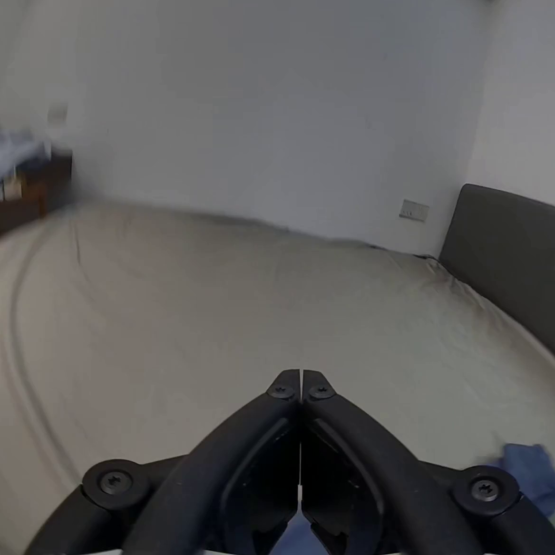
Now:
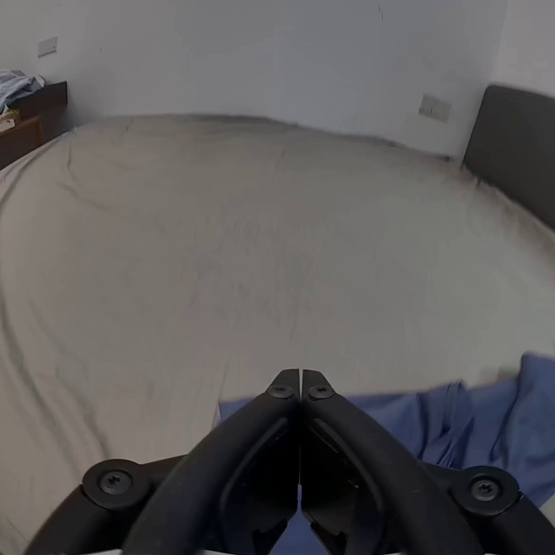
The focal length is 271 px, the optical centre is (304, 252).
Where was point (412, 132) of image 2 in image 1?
[392, 235]
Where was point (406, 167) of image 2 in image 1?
[387, 275]
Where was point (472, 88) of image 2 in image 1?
[448, 189]
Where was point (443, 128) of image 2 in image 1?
[421, 229]
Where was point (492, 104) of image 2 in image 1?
[467, 204]
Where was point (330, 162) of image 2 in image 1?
[320, 278]
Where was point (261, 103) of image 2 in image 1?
[255, 206]
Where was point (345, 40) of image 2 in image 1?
[336, 149]
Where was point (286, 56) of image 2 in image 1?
[281, 162]
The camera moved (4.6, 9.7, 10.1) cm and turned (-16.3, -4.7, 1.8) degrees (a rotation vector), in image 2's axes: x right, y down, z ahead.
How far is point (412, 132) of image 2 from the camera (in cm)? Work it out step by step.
Same point in image 1: (392, 235)
Lens distortion: too large to triangulate
Depth ≈ 122.9 cm
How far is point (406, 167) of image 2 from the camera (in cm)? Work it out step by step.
Same point in image 1: (387, 275)
Lens distortion: too large to triangulate
Depth ≈ 92.3 cm
